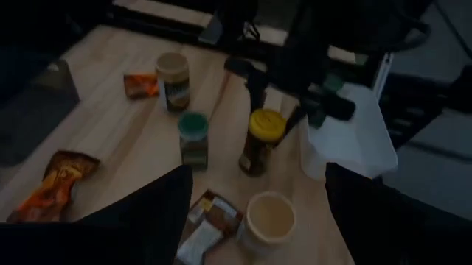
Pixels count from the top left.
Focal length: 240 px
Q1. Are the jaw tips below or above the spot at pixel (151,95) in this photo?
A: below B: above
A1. A: below

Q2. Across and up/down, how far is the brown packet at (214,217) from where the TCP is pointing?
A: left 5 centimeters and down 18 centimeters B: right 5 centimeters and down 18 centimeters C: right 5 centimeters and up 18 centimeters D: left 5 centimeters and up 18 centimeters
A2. A: left 5 centimeters and down 18 centimeters

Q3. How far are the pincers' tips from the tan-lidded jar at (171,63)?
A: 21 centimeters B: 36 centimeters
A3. B: 36 centimeters

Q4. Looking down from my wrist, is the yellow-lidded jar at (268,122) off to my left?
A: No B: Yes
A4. A: No

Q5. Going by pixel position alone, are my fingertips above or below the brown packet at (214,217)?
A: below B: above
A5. B: above

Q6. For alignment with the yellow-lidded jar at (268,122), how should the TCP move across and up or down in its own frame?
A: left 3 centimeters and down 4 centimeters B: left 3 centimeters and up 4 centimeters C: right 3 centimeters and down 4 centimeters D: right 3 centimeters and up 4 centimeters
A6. C: right 3 centimeters and down 4 centimeters

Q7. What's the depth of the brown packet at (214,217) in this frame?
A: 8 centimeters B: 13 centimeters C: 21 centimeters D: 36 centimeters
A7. D: 36 centimeters

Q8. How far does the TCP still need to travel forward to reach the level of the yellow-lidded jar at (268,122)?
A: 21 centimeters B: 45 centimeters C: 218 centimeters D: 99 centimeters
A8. A: 21 centimeters

